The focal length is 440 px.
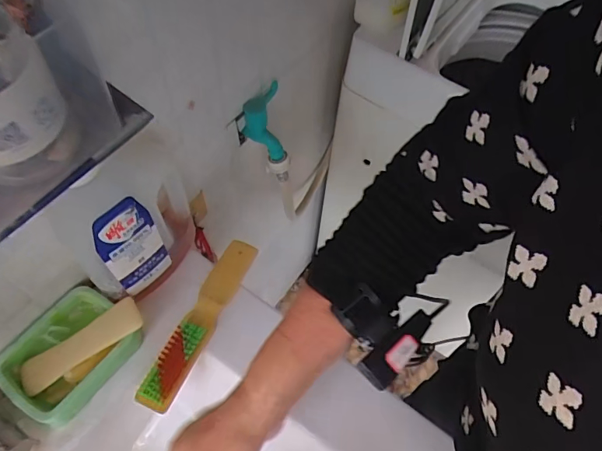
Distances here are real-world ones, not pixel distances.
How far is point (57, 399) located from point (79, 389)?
1.12 inches

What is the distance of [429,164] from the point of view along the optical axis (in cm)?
32.1

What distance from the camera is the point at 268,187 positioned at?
0.881 metres

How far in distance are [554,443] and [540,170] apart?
0.448 ft

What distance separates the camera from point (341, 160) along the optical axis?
0.902 m

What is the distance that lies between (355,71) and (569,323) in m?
0.600

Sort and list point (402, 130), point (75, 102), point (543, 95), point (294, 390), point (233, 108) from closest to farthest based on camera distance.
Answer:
point (543, 95)
point (75, 102)
point (294, 390)
point (233, 108)
point (402, 130)

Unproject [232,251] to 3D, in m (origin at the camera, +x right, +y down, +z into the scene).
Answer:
(-0.086, 0.033, 0.553)

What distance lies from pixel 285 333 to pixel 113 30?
298mm

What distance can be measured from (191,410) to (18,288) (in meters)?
0.214

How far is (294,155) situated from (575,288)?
74.8 cm

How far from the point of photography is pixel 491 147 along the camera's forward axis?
10.55 inches

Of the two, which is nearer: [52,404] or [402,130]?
[52,404]

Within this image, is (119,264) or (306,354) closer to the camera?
(306,354)

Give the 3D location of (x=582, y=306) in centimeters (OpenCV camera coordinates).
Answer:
(12.6, 3.6, 19.9)

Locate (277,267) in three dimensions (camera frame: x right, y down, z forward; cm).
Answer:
(-7.3, 12.7, 135.5)

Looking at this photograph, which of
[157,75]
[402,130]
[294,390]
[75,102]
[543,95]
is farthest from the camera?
[402,130]

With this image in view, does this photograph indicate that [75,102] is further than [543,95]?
Yes

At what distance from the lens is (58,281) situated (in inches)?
18.67

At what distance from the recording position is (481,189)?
28.5cm

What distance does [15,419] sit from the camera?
1.500 feet

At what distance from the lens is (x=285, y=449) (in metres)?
0.463

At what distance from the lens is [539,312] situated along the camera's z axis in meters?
0.221
